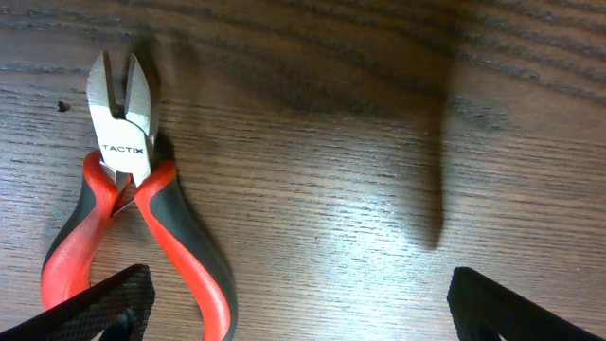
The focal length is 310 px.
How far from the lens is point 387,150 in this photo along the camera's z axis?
0.09 m

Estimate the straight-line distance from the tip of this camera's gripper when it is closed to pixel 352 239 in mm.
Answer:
23

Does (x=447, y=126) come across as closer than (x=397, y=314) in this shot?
Yes

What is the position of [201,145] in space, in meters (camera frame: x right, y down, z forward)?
(-0.028, -0.007, 0.088)

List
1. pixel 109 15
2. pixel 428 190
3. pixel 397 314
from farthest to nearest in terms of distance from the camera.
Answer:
1. pixel 397 314
2. pixel 428 190
3. pixel 109 15

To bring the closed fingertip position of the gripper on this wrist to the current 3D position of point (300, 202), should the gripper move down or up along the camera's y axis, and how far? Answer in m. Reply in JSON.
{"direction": "up", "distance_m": 0.024}

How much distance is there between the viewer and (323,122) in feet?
0.28

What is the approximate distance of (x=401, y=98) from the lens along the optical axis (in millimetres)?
81

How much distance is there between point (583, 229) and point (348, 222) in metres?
0.08

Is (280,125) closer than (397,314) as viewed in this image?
Yes

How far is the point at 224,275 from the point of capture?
104 mm

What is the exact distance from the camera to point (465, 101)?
82mm

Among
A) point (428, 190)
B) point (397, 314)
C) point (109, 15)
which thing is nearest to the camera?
point (109, 15)

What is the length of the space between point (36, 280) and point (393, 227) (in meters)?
0.13

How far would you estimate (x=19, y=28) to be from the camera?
2.89 inches

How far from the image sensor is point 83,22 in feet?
0.24

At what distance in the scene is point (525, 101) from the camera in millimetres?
81

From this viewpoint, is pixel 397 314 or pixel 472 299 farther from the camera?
pixel 397 314

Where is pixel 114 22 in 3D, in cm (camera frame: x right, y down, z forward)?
(-4.4, -3.5, 7.3)

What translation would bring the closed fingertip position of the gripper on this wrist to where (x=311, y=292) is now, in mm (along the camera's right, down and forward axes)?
(4, 12, 22)

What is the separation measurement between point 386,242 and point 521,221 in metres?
0.04

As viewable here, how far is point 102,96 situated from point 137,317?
62mm

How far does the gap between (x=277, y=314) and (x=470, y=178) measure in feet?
0.29

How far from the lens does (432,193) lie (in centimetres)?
9.6

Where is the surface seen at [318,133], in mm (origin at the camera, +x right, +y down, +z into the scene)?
(5, -10, 86)

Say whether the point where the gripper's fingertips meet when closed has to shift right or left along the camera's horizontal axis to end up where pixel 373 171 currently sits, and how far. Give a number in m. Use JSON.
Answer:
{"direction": "right", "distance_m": 0.022}

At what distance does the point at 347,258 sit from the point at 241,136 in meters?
0.06
